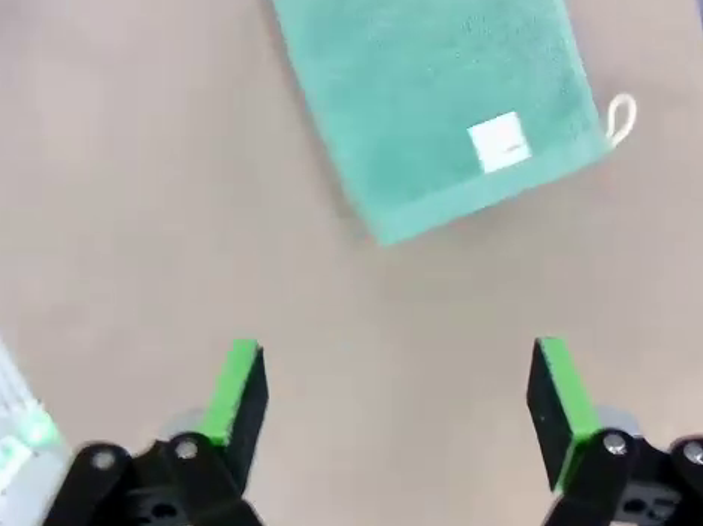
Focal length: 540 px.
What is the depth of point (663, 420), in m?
0.42
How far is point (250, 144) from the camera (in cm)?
33.5
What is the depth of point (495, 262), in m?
0.37
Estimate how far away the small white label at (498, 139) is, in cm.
36.0
